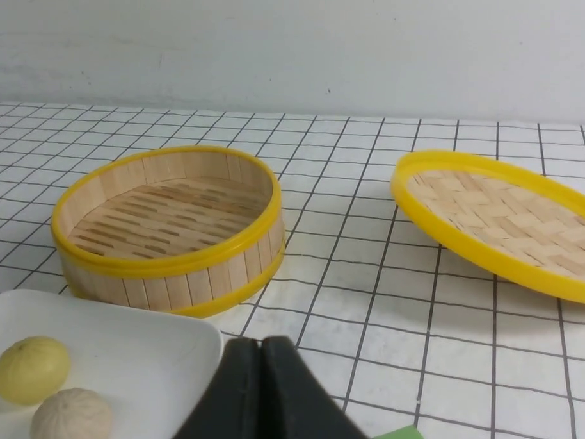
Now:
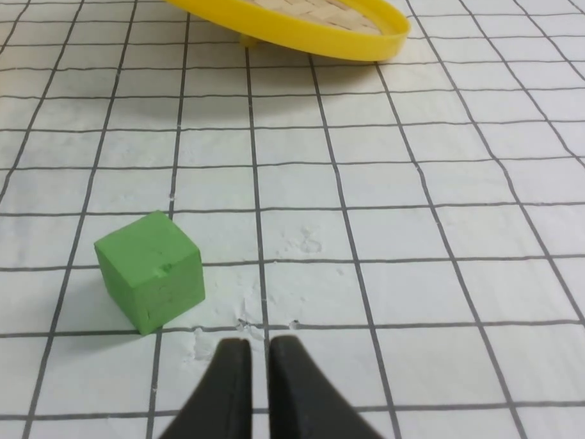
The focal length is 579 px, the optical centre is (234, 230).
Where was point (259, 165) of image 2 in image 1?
[498, 384]
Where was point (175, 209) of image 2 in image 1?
[420, 413]
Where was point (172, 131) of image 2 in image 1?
[422, 335]
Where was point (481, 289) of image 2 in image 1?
out of view
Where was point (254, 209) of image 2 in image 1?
[489, 429]
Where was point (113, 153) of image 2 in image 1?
[372, 347]
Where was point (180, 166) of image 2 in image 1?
[427, 371]
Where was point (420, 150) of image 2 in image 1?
out of view
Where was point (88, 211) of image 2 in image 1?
[350, 397]
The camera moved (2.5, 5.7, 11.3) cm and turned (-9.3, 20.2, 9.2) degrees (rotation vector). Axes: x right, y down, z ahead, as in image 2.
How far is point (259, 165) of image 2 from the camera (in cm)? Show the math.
In image 1: (498, 384)
Lens distortion: small
With the camera's turn undone = (498, 384) rotated by (9.3, -20.2, -9.2) degrees = (286, 253)
Shift in y = 253 - 165 = 88 px
Pixels from centre = 253 - 230 = 23 px
Depth = (focal length × move down - pixels from centre × move ahead) / shift = (579 × 5.7 - 23 × 11.3) / 88 = (3300.3 - 259.9) / 88 = 3040.4 / 88 = 34.6 cm
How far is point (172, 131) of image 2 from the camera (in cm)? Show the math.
In image 1: (422, 335)
Lens distortion: small
With the camera's turn undone = (422, 335) rotated by (9.3, -20.2, -9.2) degrees = (217, 223)
Shift in y = 223 - 131 = 92 px
Pixels from centre = 223 - 230 = -7 px
Depth = (focal length × move down - pixels from centre × move ahead) / shift = (579 × 5.7 - (-7) × 11.3) / 92 = (3300.3 - (-79.1)) / 92 = 3379.4 / 92 = 36.7 cm
